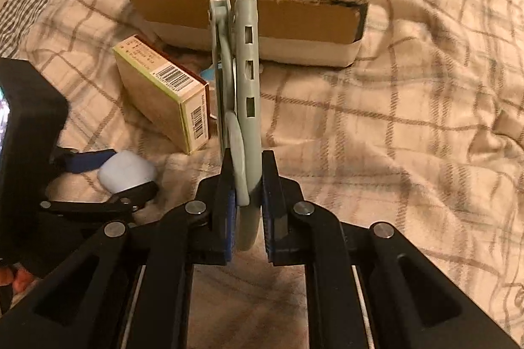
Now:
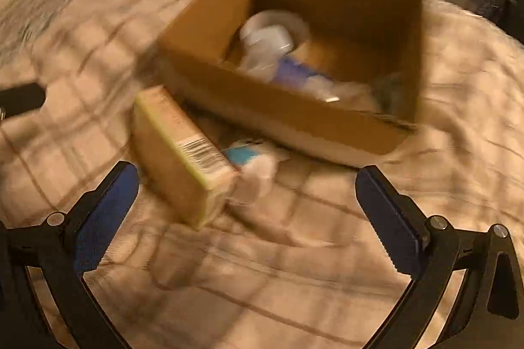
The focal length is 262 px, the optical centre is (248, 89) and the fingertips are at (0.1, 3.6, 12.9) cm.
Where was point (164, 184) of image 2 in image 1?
[158, 123]
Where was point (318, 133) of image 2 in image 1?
[280, 35]
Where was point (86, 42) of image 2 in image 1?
[70, 22]
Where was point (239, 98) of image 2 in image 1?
[203, 21]
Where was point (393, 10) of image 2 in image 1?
out of view
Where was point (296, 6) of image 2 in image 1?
out of view
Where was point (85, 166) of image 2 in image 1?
[89, 126]
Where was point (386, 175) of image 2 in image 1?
[364, 70]
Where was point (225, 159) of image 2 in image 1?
[197, 75]
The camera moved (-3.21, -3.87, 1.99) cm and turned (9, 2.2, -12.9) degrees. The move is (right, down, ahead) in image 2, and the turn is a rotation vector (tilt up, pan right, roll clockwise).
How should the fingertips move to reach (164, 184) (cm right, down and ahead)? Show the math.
Same point in image 1: (158, 123)
Lens distortion: too large to triangulate
Depth ≈ 20.1 cm
Right of the camera ≈ -7.0 cm
Down from the camera ≈ 8.0 cm
Offset = (right, down, depth) - fingertips = (-7.0, 8.0, 20.1) - (0.1, 3.6, 12.9) = (-7.1, 4.4, 7.2) cm
Would the fingertips close on that exact spot? no
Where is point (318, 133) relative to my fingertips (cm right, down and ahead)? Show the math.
Same point in image 1: (280, 35)
Lens distortion: small
Corrected for the turn = (280, 35) rotated by (-9, -2.2, 12.9) degrees = (276, 84)
Shift in y = 84 - 133 = -49 px
Pixels from centre = 84 - 89 = -5 px
Depth = (focal length · move down - pixels from centre · move ahead) / shift = (262 · (-3.87) - (-5) · 1.99) / (-49) = (-1013.94 - (-9.95)) / (-49) = -1003.99 / (-49) = 20.5 cm
Right of the camera ≈ 5.7 cm
Down from the camera ≈ 3.6 cm
Offset = (right, down, depth) - fingertips = (5.7, 3.6, 20.5) - (0.1, 3.6, 12.9) = (5.6, 0.0, 7.6) cm
Would the fingertips close on that exact spot? no
